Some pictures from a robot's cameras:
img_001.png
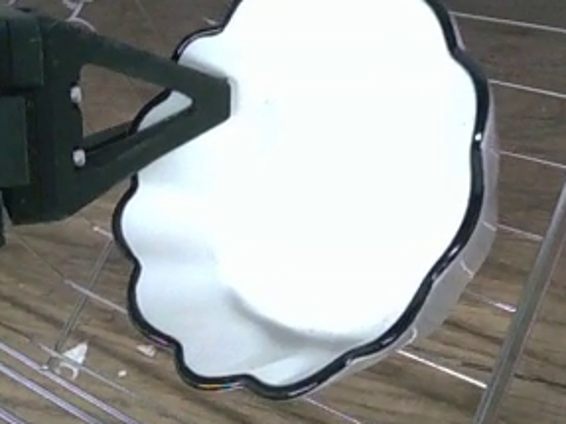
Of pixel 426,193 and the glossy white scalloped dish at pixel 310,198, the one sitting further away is the glossy white scalloped dish at pixel 310,198.
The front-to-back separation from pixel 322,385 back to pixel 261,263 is 62 mm.
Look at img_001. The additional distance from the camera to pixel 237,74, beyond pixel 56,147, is 38 mm.
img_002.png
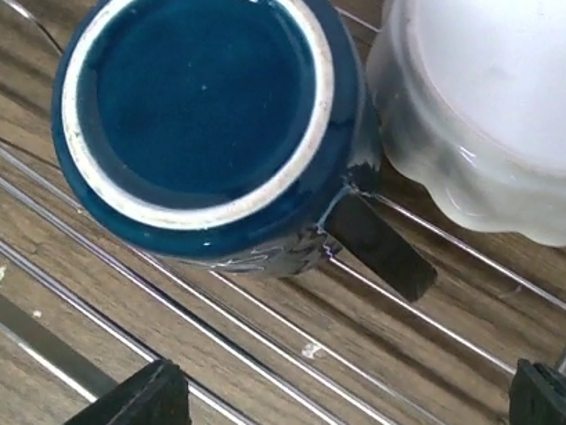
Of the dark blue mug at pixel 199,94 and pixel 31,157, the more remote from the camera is pixel 31,157.
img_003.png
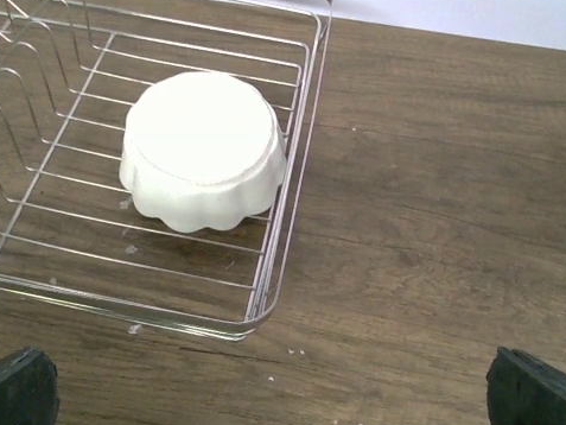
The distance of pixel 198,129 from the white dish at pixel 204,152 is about 22 mm.
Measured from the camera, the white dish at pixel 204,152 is 339 mm away.
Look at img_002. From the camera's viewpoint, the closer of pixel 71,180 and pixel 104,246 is pixel 71,180.
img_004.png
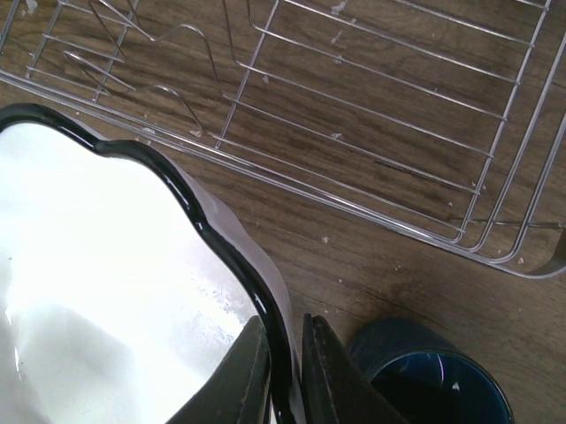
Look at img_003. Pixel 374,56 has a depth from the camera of 516 mm.
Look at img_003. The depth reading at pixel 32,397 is 85 mm.
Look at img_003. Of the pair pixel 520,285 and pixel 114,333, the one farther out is pixel 520,285.
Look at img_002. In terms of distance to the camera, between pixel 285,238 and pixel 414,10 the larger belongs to pixel 414,10.
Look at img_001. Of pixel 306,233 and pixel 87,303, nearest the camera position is pixel 306,233.
